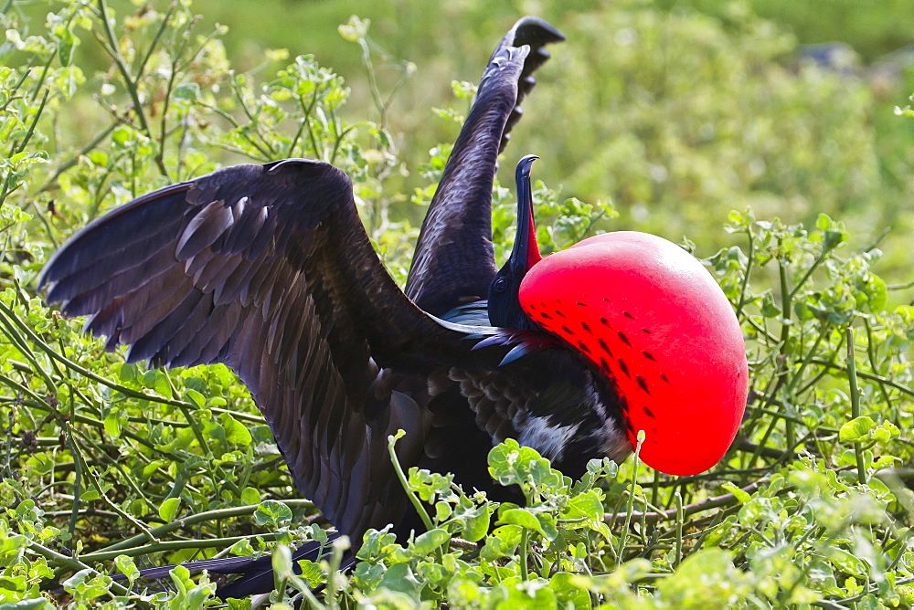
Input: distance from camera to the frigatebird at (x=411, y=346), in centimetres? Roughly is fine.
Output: 132
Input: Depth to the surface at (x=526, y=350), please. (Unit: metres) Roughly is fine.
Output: 1.33
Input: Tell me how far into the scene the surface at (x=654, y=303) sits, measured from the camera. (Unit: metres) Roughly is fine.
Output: 1.29
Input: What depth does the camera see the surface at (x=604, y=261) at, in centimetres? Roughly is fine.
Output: 131
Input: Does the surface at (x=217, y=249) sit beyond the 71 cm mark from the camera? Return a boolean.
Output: true
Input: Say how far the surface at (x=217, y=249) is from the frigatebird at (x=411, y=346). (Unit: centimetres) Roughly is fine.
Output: 21
